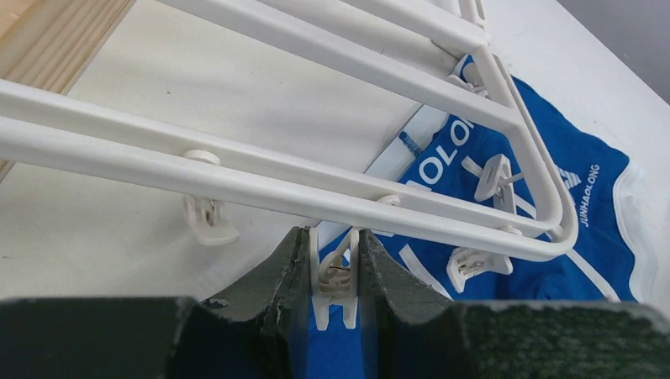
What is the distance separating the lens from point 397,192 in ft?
0.508

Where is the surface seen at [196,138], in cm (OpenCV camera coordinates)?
(-4.5, -1.6, 12.1)

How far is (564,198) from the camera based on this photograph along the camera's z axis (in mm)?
212

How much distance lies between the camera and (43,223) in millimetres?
171

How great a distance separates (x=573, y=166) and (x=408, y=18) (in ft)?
0.692

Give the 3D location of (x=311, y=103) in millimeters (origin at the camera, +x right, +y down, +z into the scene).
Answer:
(-17, -58, 260)

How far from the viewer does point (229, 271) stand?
7.59 inches

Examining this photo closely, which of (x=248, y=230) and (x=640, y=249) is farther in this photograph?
(x=640, y=249)

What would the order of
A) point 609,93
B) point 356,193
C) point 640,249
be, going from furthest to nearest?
1. point 609,93
2. point 640,249
3. point 356,193

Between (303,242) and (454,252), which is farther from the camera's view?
(454,252)

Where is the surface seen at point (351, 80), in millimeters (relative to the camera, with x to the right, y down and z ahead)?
(13, -82, 283)

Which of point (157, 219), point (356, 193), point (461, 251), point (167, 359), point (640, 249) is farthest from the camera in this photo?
point (640, 249)

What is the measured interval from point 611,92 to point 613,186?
15.7cm

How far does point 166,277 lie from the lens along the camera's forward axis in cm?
18.1

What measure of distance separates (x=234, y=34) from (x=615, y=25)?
486mm

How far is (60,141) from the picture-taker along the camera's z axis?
10.2 cm

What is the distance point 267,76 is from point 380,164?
98mm

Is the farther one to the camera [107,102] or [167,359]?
[107,102]

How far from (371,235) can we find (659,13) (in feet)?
1.745

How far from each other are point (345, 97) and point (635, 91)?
0.421 meters

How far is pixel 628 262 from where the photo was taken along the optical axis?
12.25 inches

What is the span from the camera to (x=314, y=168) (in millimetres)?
139

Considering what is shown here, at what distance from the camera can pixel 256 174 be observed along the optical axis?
0.134 meters
